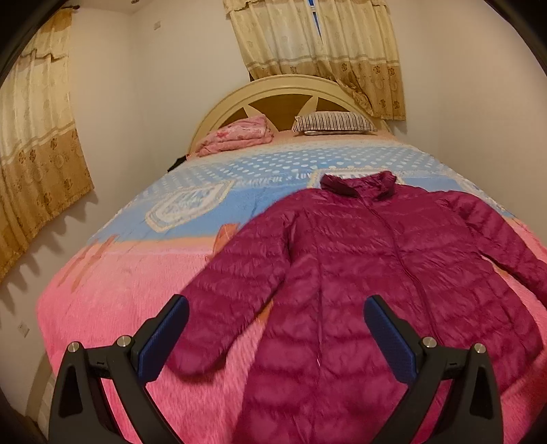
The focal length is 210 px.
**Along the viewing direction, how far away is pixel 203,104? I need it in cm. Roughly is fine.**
172 centimeters

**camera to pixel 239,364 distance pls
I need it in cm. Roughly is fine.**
20 centimeters

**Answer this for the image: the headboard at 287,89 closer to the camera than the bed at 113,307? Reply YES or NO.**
NO

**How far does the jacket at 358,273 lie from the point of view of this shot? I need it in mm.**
278 millimeters

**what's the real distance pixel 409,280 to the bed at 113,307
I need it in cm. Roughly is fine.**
53 centimeters

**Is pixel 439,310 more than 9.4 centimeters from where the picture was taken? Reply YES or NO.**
YES

